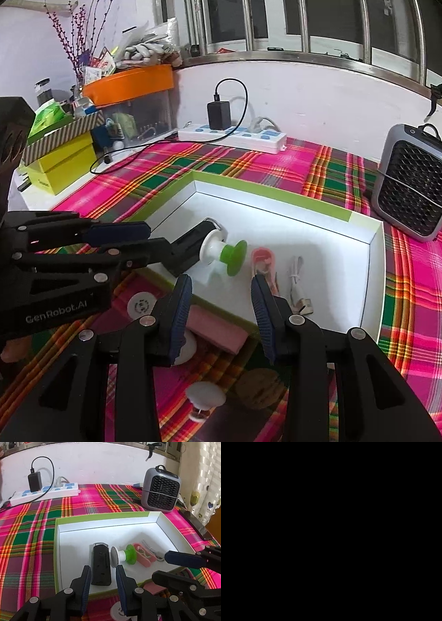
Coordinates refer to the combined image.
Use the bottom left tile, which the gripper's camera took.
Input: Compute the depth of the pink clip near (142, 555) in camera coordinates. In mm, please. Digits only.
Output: 181
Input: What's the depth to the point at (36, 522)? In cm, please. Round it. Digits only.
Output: 24
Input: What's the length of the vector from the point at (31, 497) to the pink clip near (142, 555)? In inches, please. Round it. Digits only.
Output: 15
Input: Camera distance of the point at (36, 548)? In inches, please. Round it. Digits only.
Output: 7
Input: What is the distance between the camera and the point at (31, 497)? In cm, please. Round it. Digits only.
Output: 31
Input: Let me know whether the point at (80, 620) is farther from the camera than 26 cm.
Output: no
